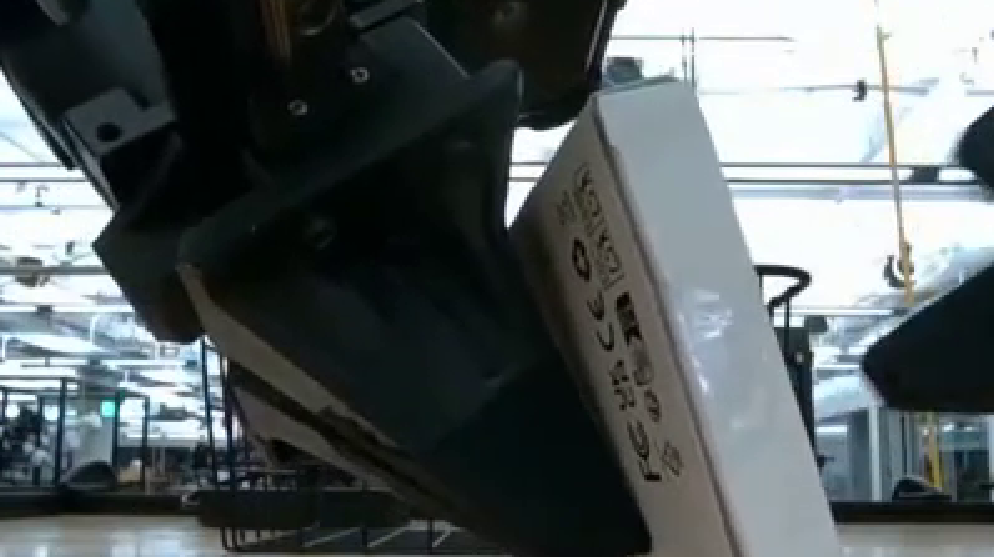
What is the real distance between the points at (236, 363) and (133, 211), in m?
0.063
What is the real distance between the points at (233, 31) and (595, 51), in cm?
9.0
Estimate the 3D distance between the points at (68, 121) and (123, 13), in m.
0.020
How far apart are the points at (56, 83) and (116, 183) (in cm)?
2.3
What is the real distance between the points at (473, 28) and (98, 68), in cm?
6.8
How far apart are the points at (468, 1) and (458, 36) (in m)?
0.008
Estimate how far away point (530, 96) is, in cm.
18.6
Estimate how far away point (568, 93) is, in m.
0.190
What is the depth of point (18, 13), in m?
0.075
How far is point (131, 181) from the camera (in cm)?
12.9
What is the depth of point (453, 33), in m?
0.160
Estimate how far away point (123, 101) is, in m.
0.124
